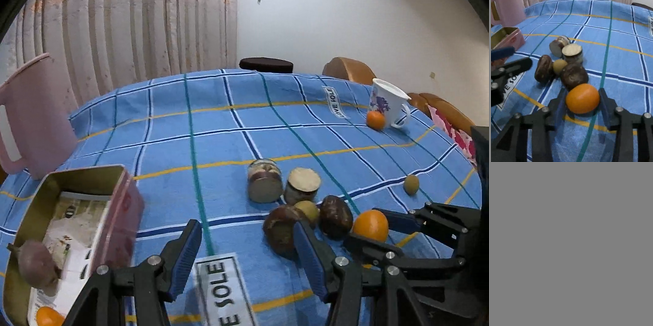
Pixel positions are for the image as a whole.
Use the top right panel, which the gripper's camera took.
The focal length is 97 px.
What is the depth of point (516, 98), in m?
0.123
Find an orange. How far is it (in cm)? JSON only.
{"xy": [582, 98], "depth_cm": 9.7}
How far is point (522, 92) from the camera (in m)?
0.132
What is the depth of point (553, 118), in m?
0.068
